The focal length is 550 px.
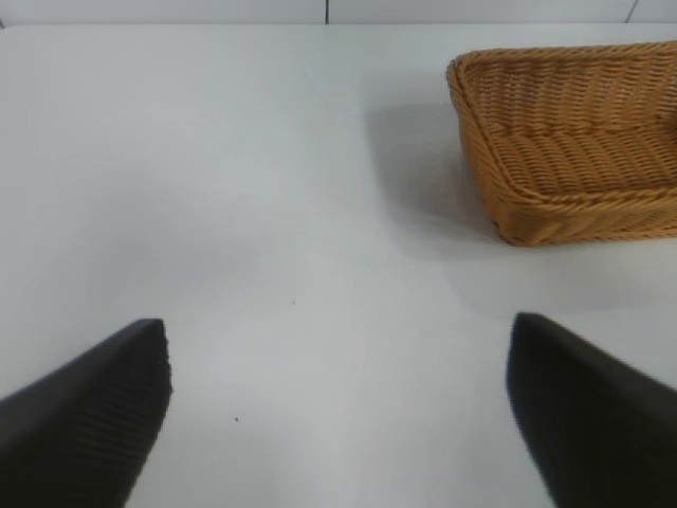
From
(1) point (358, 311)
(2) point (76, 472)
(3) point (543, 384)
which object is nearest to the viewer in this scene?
(2) point (76, 472)

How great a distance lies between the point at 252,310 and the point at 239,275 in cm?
3.4

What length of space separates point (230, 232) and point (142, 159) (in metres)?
0.12

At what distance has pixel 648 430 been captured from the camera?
0.07 meters

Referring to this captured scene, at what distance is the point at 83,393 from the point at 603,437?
0.269ft

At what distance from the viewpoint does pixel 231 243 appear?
1.485 ft

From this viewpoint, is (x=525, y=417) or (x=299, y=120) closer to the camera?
(x=525, y=417)

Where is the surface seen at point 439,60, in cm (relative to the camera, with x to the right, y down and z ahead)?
(11.0, -20.6, 64.5)

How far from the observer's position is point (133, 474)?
0.11 m

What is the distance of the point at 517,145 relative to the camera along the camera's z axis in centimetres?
54.0

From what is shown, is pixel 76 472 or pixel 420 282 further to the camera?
pixel 420 282

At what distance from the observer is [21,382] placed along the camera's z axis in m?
0.38

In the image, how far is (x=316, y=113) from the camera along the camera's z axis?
1.867ft

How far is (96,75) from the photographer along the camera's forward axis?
592mm

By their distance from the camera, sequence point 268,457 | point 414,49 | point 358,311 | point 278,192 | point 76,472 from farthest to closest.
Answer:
1. point 414,49
2. point 278,192
3. point 358,311
4. point 268,457
5. point 76,472

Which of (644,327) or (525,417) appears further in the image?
(644,327)

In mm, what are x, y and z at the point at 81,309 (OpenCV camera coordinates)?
(-191, 52, 410)

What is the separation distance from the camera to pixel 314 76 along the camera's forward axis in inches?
24.08

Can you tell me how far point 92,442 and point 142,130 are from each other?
19.35 inches

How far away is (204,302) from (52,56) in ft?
1.23

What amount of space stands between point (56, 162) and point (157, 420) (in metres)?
0.45

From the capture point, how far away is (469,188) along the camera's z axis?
508mm

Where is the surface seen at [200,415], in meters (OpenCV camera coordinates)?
(-0.094, 0.116, 0.367)
